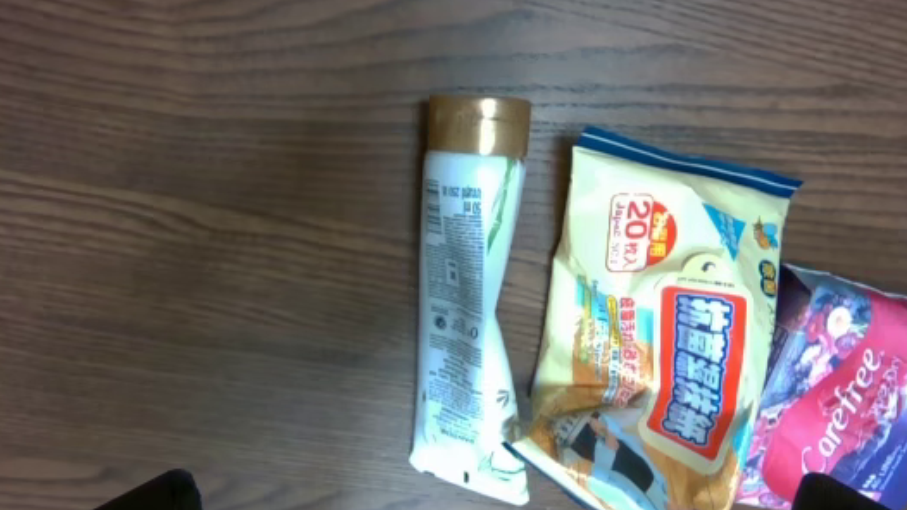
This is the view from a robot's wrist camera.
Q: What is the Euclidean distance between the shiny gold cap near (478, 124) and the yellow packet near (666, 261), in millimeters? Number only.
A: 112
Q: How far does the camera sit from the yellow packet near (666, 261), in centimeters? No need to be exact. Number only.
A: 28
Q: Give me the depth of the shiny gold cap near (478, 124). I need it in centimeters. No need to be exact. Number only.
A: 24
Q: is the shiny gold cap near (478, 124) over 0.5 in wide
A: yes
